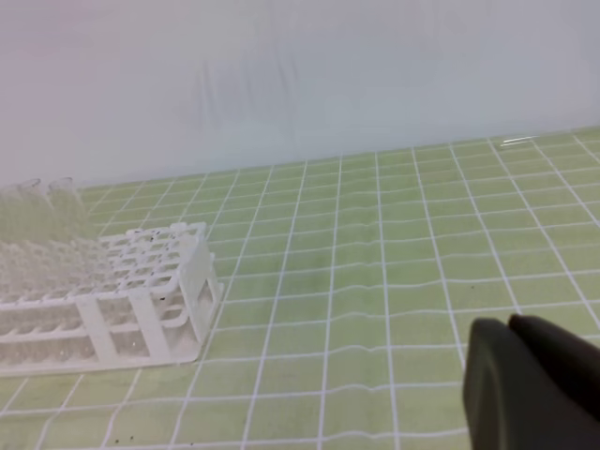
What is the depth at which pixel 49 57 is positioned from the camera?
0.758 m

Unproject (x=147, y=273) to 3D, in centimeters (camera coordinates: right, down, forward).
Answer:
(-10.6, 2.4, 42.3)

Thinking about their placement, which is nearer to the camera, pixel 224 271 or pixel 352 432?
pixel 352 432

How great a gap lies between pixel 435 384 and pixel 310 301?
13.5 cm

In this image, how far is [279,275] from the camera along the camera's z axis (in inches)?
20.09

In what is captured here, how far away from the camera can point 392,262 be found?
1.639 ft

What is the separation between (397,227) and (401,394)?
230mm

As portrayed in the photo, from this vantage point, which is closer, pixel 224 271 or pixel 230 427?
pixel 230 427

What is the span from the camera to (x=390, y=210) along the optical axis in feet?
1.940

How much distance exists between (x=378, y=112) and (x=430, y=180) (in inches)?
5.84

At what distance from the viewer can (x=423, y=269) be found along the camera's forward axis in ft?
1.582

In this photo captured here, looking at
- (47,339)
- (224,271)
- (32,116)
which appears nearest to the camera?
(47,339)

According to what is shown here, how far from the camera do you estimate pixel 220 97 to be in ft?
2.501

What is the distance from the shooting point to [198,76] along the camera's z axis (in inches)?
29.65

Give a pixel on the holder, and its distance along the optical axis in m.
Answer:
(141, 295), 0.395 m

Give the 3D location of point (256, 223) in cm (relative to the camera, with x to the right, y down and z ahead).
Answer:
(-3.7, -1.9, 61.7)

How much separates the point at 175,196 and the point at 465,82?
39.1 cm

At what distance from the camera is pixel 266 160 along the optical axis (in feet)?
2.584
